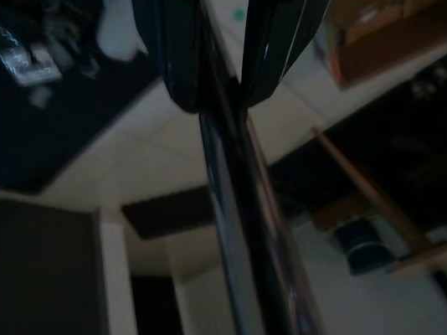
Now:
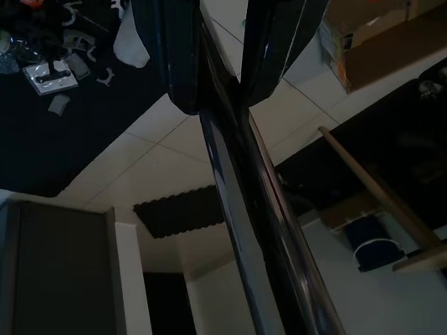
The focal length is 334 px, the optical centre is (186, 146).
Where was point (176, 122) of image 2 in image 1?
[166, 117]
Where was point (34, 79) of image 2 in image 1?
[14, 68]
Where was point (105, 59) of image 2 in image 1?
[88, 49]
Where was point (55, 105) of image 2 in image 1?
[37, 98]
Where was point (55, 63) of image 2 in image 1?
[37, 52]
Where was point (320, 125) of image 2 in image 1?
[313, 125]
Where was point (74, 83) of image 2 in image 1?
[58, 74]
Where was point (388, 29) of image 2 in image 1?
[383, 27]
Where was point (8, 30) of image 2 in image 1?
out of view
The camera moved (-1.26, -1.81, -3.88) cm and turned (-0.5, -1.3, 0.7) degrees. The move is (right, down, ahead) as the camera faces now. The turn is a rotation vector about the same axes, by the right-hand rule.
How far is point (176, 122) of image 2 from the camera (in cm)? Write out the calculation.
In image 1: (166, 117)
Lens distortion: small
Corrected for the turn = (166, 117) rotated by (0.5, 1.3, -0.7) degrees = (173, 114)
Parallax in y = 114 - 122 = -8 px, too small to triangulate
Depth by eye: about 118.5 cm
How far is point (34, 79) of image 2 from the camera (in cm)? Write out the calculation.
In image 1: (14, 68)
Lens distortion: small
Corrected for the turn = (14, 68) rotated by (0.5, 1.3, -0.7) degrees = (22, 68)
Parallax in x = 22 - 34 = -12 px
Pixels from centre = 22 - 186 = -164 px
Depth = (focal length * move right - pixels from centre * move ahead) / parallax = (334 * (-1.26) - (-164) * (-3.88)) / (-12) = (-420.84 - 636.32) / (-12) = -1057.16 / (-12) = 88.1 cm
